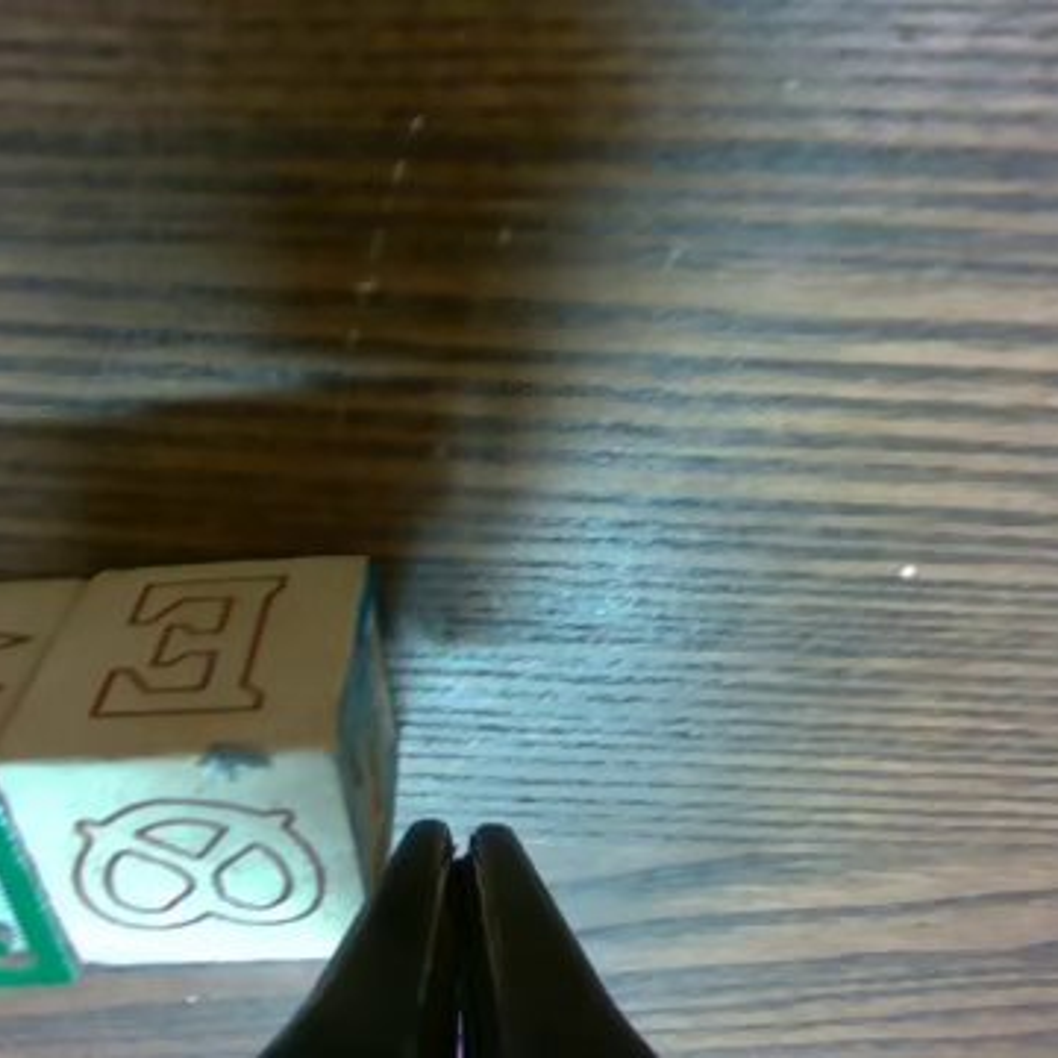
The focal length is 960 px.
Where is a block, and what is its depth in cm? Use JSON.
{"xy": [192, 753], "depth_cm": 8.0}
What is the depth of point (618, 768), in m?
0.122
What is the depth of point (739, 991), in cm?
14.6
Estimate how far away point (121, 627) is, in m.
0.095
